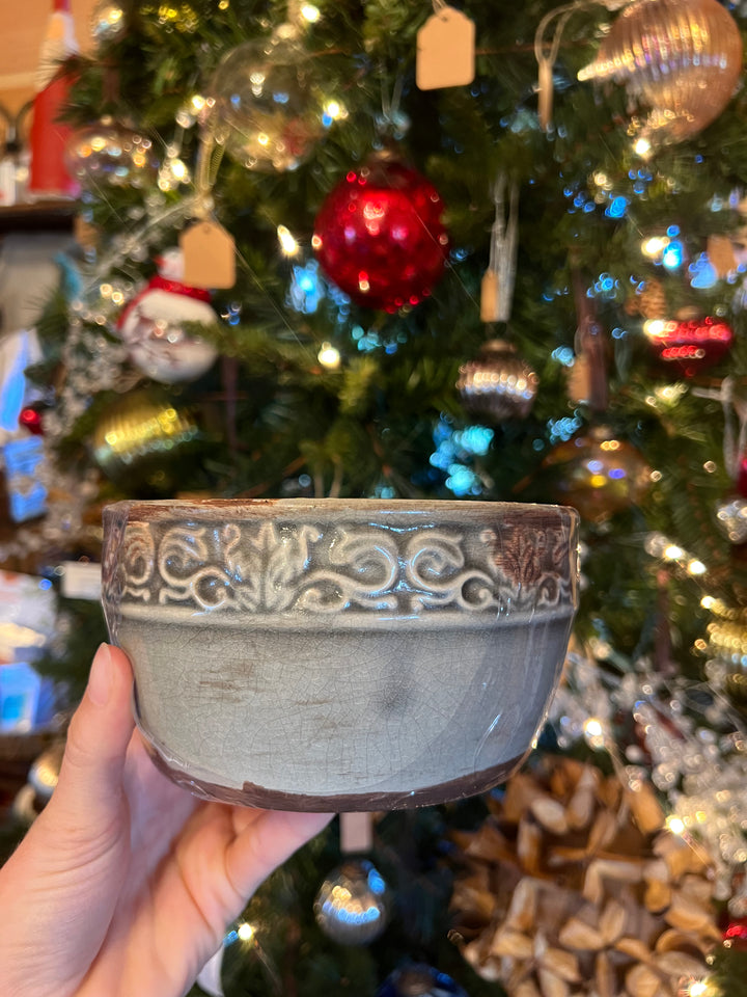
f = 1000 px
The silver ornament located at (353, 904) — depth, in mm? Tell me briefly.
Around 702 mm.

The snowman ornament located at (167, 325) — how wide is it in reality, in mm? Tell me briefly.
I'd estimate 73 mm.

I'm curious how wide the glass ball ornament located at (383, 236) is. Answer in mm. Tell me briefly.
88 mm wide.

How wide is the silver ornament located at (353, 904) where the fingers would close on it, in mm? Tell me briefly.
51 mm, roughly.

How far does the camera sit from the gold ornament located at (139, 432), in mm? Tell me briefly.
Roughly 735 mm.

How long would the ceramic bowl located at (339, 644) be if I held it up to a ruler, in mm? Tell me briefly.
185 mm, roughly.

